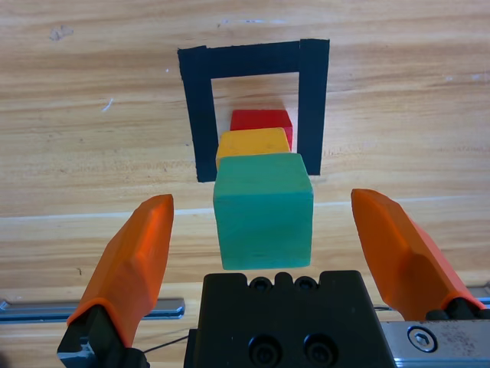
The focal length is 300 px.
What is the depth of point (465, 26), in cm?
19.5
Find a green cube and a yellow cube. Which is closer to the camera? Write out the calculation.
Green cube: pixel (263, 210), depth ≈ 11.9 cm
Yellow cube: pixel (253, 142), depth ≈ 17.0 cm
Comparison: 11.9 < 17.0
Closer to the camera: green cube
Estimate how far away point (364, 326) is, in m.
0.066
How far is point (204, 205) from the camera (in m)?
0.266
